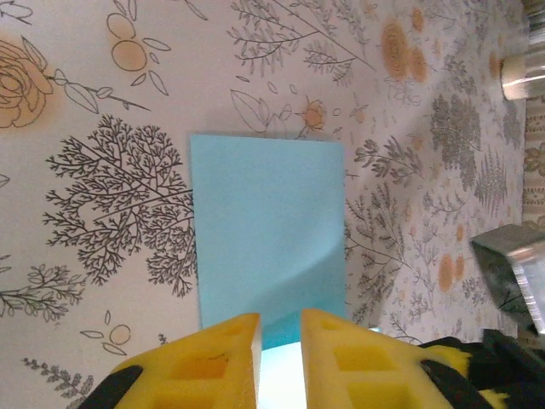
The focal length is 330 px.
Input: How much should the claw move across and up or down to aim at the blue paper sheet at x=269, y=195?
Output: 0.2 in to the left, 0.1 in up
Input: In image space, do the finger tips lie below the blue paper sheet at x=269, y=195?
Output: yes
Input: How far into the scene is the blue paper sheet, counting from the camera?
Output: 6.7 in
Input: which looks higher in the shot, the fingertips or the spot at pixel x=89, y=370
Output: the fingertips
